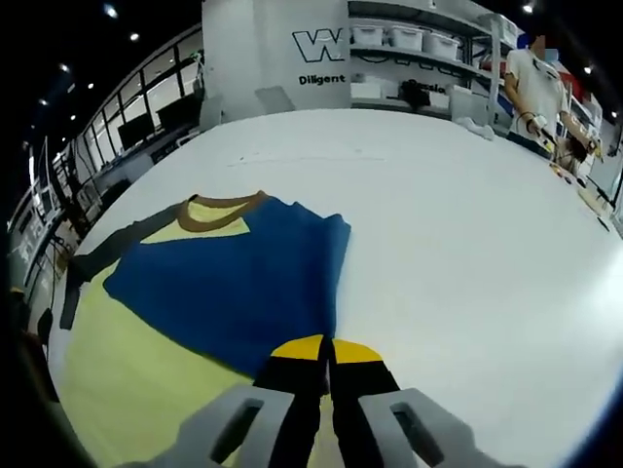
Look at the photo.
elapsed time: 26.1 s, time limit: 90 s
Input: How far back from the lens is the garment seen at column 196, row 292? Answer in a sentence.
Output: That's 5.8 inches.
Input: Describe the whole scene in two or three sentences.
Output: A gripper with yellow-tipped black fingers is at a partly folded yellow, blue and dark grey shirt on a large white table. Behind the table are a pale wall with lettering on it and shelves holding bins. A person in a light top stands at the far right, and there are screens and windows on the left.
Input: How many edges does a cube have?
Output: 12 edges
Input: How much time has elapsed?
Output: 26.1 s
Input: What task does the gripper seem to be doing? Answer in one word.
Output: Folding
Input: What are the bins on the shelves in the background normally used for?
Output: Storing things
